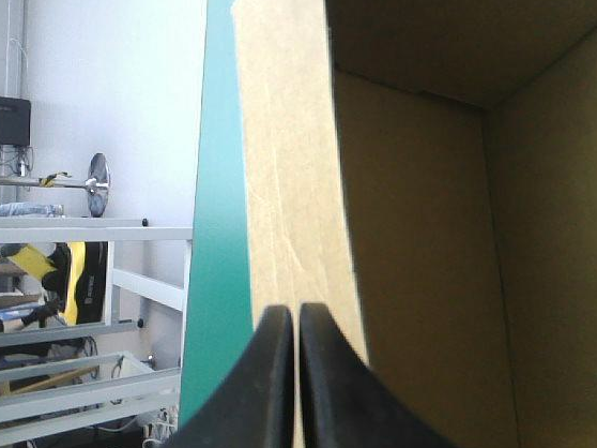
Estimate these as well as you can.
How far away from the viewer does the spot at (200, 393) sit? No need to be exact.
Approximately 0.7 m.
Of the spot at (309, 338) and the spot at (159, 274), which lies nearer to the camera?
The spot at (309, 338) is nearer.
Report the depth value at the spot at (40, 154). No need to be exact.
The depth is 4.8 m.
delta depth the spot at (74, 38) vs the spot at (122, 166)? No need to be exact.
0.9 m, approximately.
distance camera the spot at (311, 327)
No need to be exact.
Maybe 0.1 m.
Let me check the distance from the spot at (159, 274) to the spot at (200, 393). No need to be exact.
Just about 2.1 m.
